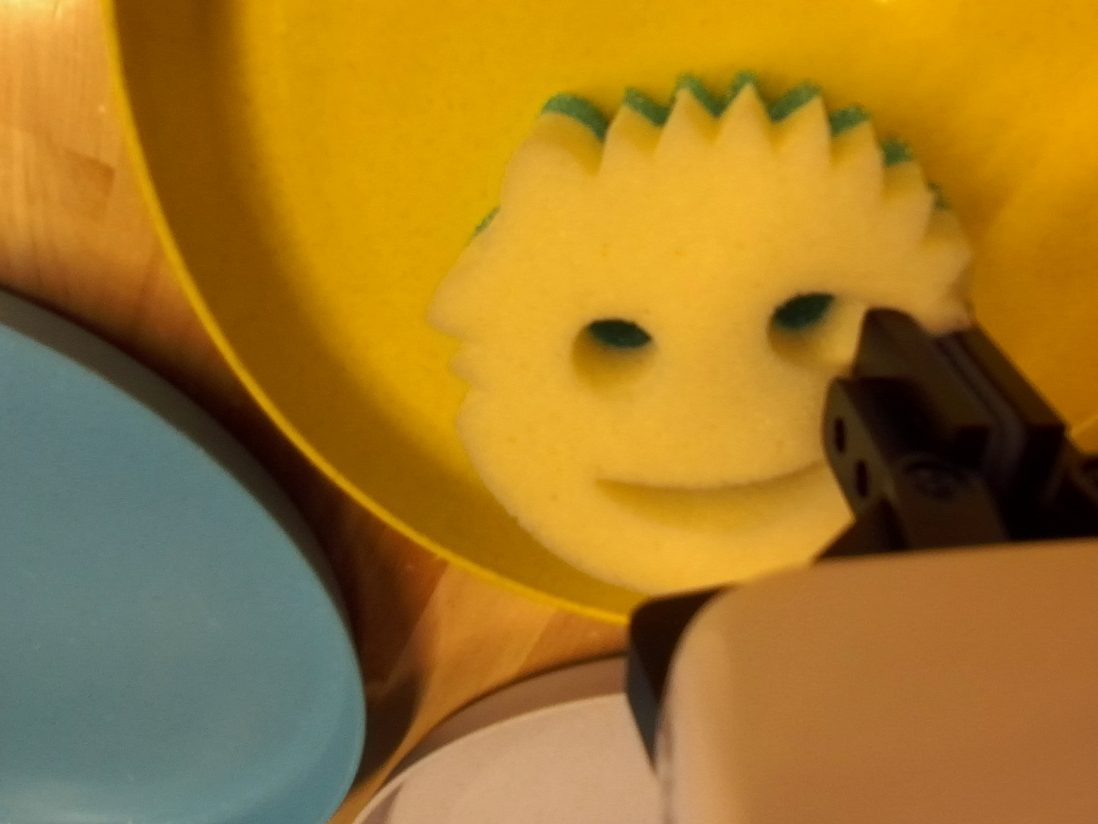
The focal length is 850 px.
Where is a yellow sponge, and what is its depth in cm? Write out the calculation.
Location: (674, 407)
Edges: (553, 552), (823, 100)
Size in pixels = √((823 - 553)² + (552 - 100)²) = 527 px
Actual size ≈ 10.0 cm
Depth = focal length × actual size / size in pixels = 850 × 10.0 / 527 = 16.1 cm
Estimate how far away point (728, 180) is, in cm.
14.1
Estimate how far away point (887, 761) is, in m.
0.06
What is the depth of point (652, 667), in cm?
9.4
